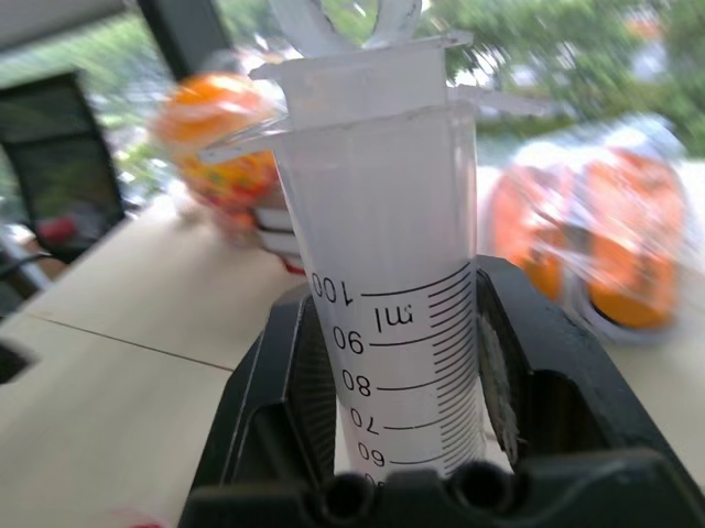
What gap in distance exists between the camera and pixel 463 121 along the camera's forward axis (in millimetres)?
66

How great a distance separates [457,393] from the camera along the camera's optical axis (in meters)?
0.083

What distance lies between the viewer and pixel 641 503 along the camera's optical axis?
4.3 cm

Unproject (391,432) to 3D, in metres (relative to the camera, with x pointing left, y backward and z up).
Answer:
(-0.009, -0.084, -0.033)

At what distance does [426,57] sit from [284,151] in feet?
0.083

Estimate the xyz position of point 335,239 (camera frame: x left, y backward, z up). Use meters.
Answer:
(0.002, -0.070, 0.004)

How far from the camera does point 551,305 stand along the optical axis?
68 mm

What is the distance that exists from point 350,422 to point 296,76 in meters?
0.066

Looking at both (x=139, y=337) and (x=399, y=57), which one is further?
(x=139, y=337)

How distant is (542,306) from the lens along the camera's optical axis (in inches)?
2.69

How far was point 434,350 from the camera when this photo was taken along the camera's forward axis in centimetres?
7.7

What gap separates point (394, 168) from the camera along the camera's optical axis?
0.064 m

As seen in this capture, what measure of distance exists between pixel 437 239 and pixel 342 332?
24 mm

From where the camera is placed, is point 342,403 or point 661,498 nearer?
point 661,498

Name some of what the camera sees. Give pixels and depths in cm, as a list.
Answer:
- syringe [386, 275]: 7.0 cm

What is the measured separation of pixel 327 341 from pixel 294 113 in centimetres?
4.1

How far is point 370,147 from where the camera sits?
0.063m

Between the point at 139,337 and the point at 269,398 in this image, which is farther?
the point at 139,337
